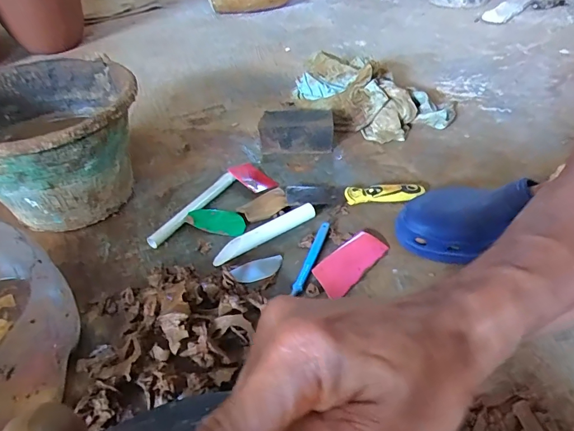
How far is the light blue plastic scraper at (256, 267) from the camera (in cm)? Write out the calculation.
Edge pixels: (230, 275), (282, 260)
Real span ≈ 6.5 cm
Span in pixels = √((282 - 230)² + (275 - 260)²) = 54 px
Focal length ≈ 400 px
Depth = focal length × real span / span in pixels = 400 × 6.5 / 54 = 48.1 cm
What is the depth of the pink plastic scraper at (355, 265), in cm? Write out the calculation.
Edge pixels: (380, 239), (326, 294)
Real span ≈ 9.5 cm
Span in pixels = √((380 - 326)² + (294 - 239)²) = 77 px
Depth = focal length × real span / span in pixels = 400 × 9.5 / 77 = 49.4 cm
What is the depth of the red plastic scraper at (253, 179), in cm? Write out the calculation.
Edge pixels: (227, 169), (278, 186)
Real span ≈ 8.2 cm
Span in pixels = √((278 - 227)² + (186 - 169)²) = 54 px
Depth = focal length × real span / span in pixels = 400 × 8.2 / 54 = 60.7 cm
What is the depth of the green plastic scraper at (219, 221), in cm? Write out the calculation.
Edge pixels: (186, 218), (246, 227)
Real span ≈ 8.5 cm
Span in pixels = √((246 - 186)² + (227 - 218)²) = 61 px
Depth = focal length × real span / span in pixels = 400 × 8.5 / 61 = 55.7 cm
